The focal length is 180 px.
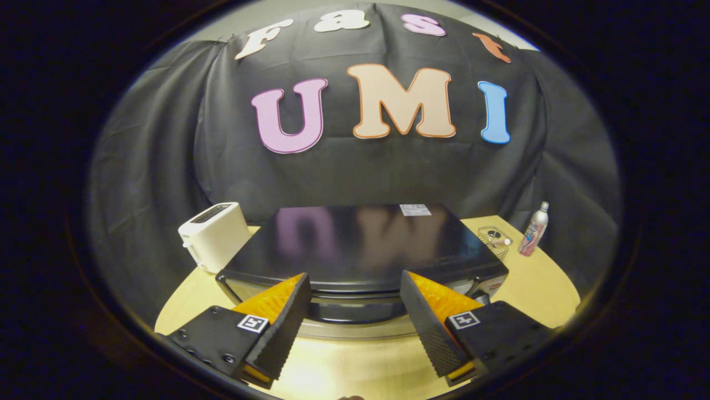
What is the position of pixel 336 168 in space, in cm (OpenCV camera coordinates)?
(-7.8, -15.6, 61.1)

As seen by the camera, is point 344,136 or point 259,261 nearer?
point 259,261

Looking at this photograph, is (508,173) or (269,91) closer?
(269,91)

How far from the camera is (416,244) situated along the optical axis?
0.208m

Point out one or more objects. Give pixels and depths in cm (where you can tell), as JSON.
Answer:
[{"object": "pale wooden table", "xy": [532, 289]}, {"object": "bottle", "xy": [533, 228]}, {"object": "white toaster", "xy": [213, 236], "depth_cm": 35.0}, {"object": "black toaster oven", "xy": [361, 244], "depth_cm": 21.6}, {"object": "small wire basket", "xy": [493, 239]}]

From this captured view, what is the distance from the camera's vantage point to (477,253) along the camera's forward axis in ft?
0.586

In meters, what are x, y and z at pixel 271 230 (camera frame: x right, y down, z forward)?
(-0.134, 0.040, 0.255)

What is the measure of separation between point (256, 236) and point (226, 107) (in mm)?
716

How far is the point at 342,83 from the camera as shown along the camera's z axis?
1.519 ft

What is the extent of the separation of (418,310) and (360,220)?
196mm

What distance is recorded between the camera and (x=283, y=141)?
569mm

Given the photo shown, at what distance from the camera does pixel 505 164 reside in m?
0.570

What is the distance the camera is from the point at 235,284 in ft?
0.486

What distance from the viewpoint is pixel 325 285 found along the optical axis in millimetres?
151

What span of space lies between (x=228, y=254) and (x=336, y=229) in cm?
39.5

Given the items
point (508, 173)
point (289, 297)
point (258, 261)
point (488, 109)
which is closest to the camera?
point (289, 297)

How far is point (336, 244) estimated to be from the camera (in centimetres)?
21.9

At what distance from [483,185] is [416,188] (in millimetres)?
306
